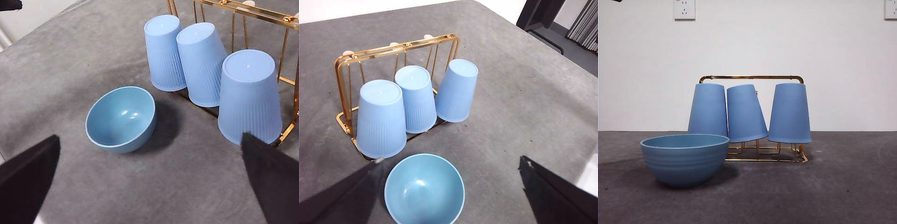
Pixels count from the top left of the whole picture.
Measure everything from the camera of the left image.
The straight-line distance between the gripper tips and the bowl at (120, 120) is 37.8 centimeters.
